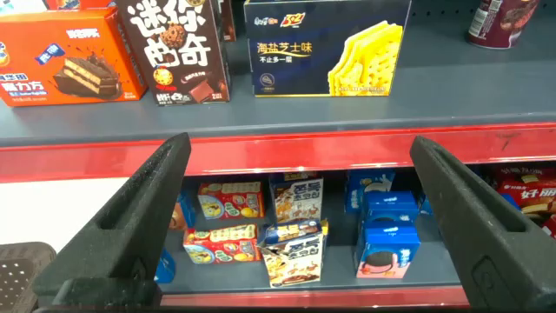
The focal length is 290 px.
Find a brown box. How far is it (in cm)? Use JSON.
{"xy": [170, 25], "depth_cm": 28.2}
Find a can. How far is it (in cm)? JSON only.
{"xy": [502, 16], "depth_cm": 39.5}
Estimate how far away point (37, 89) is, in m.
0.348
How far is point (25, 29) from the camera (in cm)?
30.3
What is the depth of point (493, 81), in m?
0.358
